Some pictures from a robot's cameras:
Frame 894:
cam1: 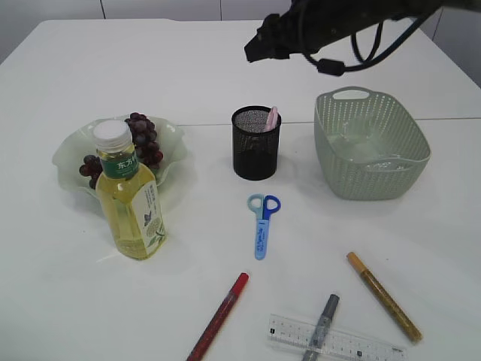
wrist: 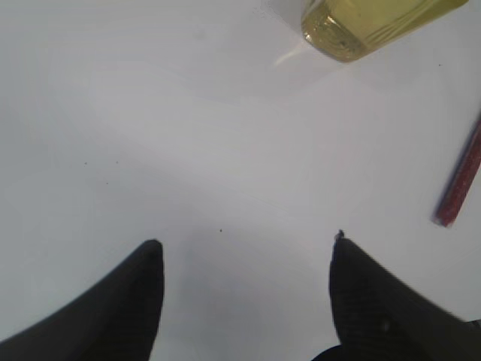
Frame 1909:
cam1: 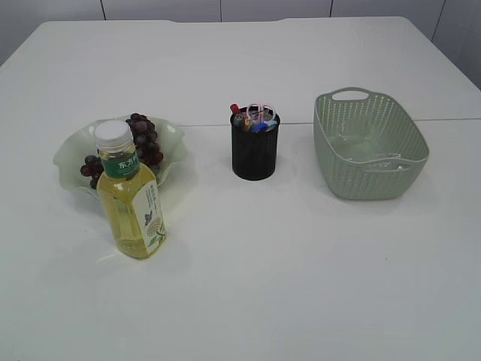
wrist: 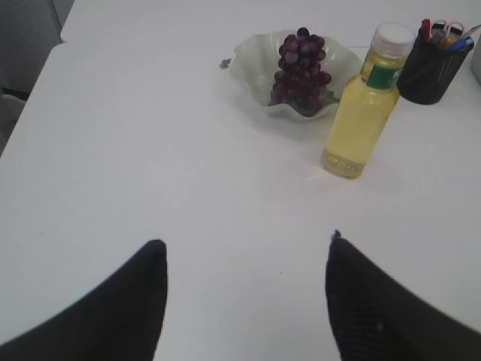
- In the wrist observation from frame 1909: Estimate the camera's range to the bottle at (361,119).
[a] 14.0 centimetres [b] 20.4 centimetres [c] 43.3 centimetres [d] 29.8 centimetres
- c
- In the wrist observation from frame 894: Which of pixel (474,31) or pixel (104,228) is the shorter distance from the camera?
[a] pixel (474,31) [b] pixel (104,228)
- b
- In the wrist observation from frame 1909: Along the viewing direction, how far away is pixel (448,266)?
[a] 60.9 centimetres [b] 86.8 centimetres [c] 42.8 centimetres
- c
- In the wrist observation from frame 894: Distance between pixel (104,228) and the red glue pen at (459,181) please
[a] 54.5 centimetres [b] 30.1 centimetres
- b
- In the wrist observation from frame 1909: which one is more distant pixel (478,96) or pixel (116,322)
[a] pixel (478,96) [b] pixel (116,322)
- a
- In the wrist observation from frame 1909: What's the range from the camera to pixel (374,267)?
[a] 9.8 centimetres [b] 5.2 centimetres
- a
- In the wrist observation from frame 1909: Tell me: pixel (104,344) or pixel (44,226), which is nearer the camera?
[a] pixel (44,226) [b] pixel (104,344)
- b
